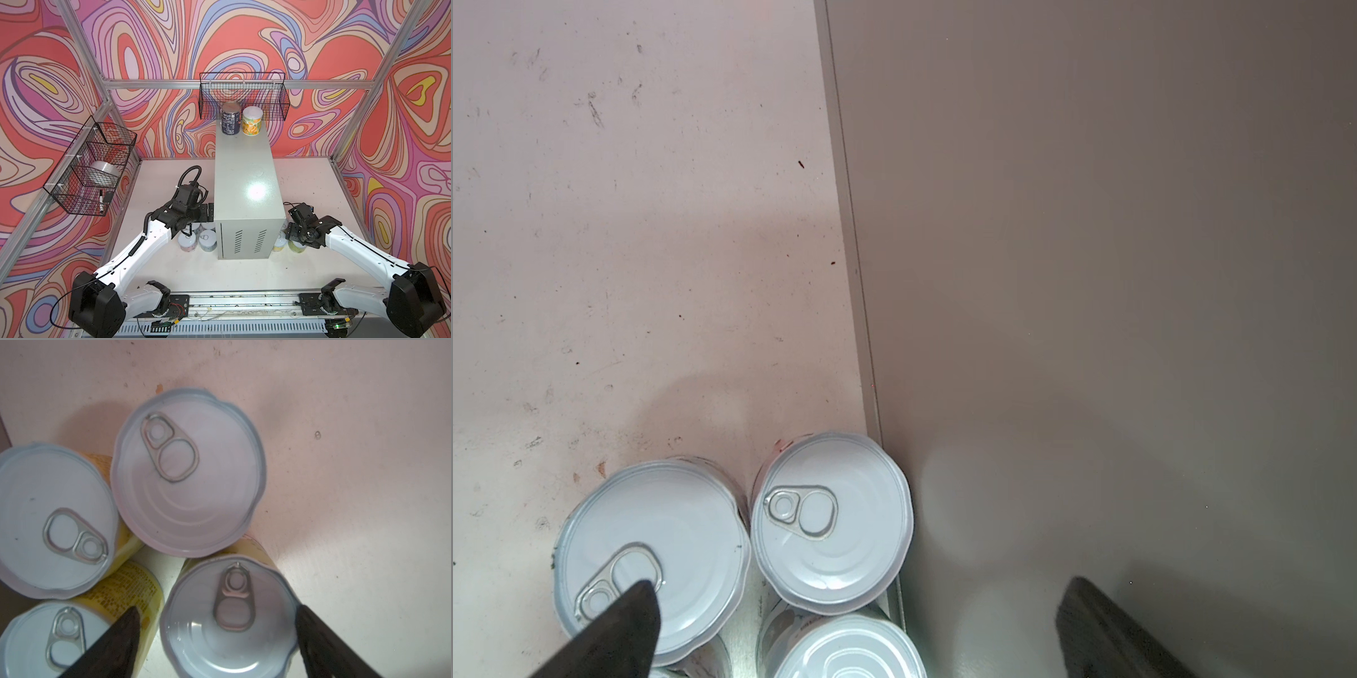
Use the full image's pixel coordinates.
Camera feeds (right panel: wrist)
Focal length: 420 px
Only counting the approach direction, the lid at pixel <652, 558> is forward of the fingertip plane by 5.9 cm.
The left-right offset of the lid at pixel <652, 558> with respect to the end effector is 8.2 cm left.
